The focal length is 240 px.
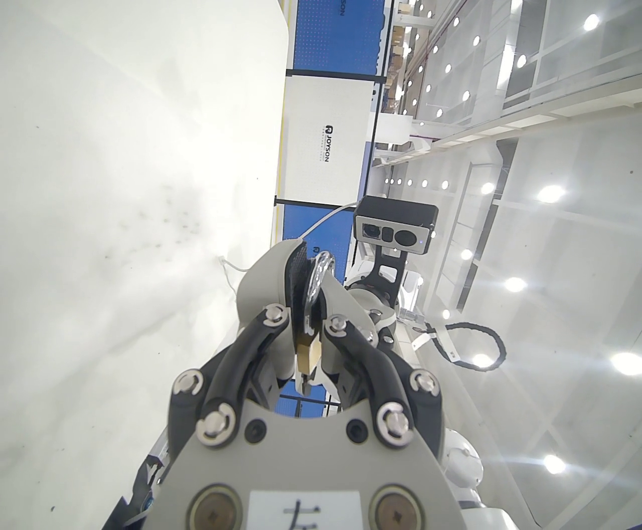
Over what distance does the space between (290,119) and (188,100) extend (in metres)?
2.964

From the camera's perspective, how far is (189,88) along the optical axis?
220 millimetres

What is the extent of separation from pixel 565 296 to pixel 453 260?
350.2cm

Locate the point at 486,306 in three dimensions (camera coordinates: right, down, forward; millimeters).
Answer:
(5310, 1273, 7109)

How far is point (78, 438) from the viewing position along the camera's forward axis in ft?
0.535

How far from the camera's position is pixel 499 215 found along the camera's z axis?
685.0 centimetres

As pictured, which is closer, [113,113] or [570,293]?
[113,113]

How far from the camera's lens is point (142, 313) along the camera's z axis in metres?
0.215

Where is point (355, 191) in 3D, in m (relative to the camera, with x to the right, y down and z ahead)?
(0.546, -0.913, 2.988)

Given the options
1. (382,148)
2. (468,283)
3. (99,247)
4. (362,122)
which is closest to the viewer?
(99,247)

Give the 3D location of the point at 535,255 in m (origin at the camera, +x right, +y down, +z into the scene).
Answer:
(5.681, -0.250, 5.812)

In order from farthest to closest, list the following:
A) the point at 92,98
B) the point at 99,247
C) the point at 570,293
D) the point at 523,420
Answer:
the point at 523,420 > the point at 570,293 > the point at 99,247 > the point at 92,98

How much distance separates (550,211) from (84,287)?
8.101m

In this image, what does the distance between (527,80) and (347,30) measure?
6331 millimetres

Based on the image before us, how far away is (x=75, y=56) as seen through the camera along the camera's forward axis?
0.379 ft

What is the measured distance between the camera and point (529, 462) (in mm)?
5368

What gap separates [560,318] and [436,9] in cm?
972.9

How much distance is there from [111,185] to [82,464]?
217 millimetres

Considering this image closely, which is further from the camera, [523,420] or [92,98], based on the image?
[523,420]

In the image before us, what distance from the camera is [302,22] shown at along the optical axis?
92.36 inches

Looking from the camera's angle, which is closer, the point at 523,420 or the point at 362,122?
the point at 362,122

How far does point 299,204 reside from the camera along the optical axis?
3176 millimetres

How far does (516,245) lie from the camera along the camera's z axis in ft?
20.673
